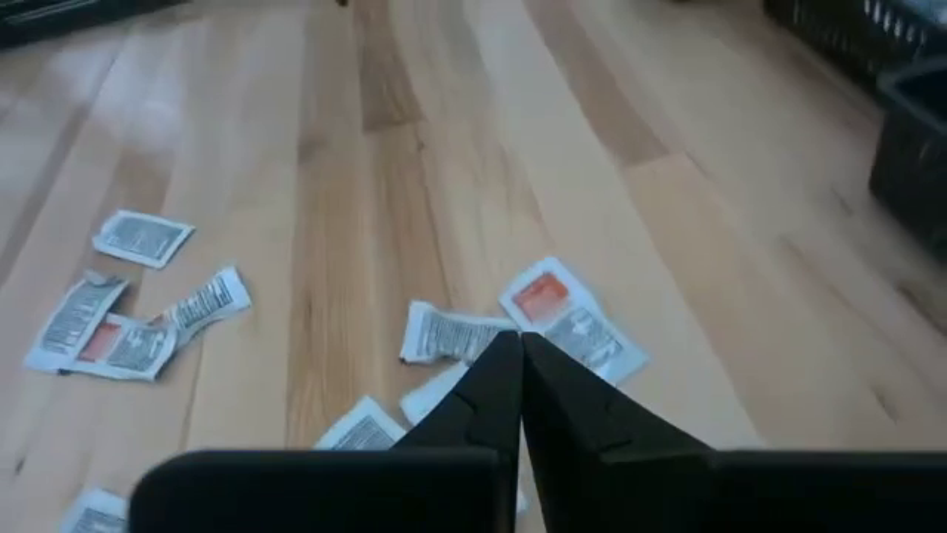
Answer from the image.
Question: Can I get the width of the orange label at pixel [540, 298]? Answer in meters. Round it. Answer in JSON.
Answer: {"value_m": 0.02}

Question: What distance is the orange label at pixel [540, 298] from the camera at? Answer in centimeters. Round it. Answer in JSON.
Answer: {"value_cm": 21}

